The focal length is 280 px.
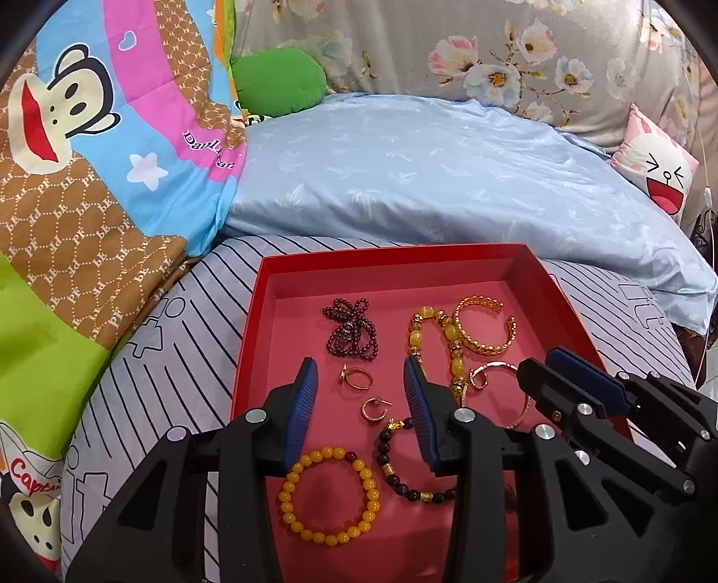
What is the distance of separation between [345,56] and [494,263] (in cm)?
92.7

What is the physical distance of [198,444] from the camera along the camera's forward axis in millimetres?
67

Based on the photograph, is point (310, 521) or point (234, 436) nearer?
point (234, 436)

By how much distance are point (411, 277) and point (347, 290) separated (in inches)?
2.23

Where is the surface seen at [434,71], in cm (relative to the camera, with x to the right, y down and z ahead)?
(26.2, -76.4, 70.6)

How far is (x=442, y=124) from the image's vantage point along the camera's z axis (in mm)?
580

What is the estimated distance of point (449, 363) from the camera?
0.20 meters

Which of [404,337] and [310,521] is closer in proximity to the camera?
[310,521]

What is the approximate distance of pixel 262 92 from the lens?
2.023ft

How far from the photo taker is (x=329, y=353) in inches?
8.04

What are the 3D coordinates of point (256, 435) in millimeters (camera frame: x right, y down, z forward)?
(-30, 42, 69)

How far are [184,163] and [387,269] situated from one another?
1.072ft

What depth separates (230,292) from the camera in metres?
0.25

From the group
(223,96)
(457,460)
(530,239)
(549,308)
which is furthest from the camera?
(223,96)

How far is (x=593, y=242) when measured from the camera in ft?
0.88

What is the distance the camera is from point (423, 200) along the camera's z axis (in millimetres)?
297

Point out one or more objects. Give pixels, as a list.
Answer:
- cartoon quilt (90, 189)

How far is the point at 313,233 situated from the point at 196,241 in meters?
0.14
